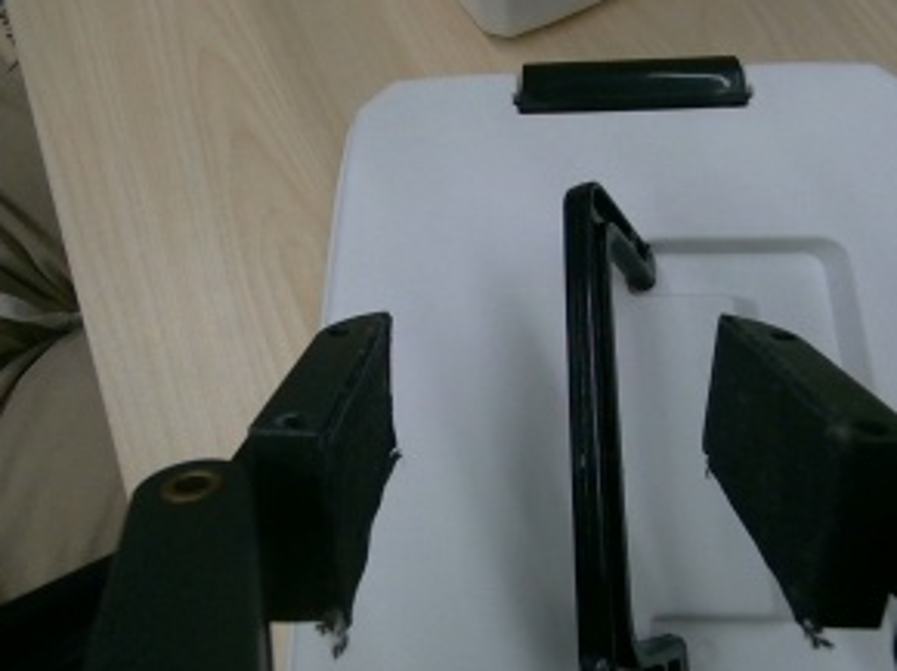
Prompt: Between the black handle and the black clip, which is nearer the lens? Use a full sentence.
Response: Of the black clip and the black handle, the shallower in depth is the black handle.

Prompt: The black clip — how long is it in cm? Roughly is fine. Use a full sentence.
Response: A ruler laid along the black clip would read about 7 centimeters.

